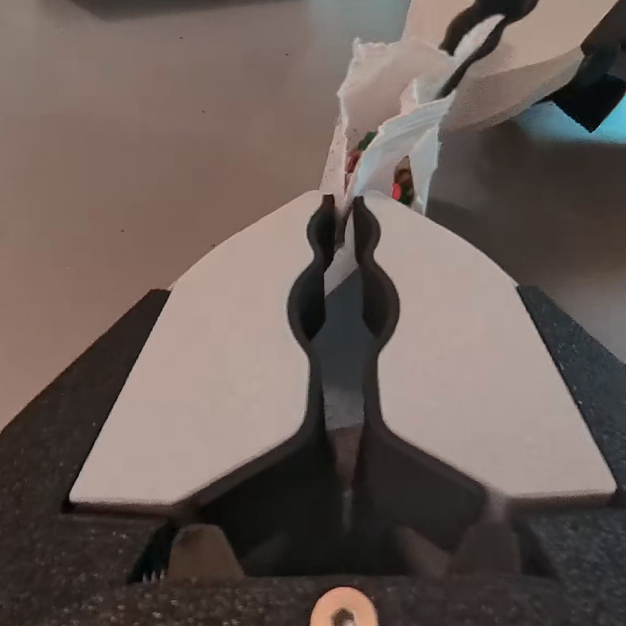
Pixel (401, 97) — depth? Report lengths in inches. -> 5.5 inches, roughly.
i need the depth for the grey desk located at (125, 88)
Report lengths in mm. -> Its depth is about 264 millimeters.
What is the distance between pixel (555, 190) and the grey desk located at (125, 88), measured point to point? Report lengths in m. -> Estimated: 0.211 meters.
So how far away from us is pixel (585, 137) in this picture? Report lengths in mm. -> 284 millimeters from the camera.
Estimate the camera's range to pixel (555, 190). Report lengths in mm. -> About 250 millimeters.
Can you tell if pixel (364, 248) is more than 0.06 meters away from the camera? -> Yes
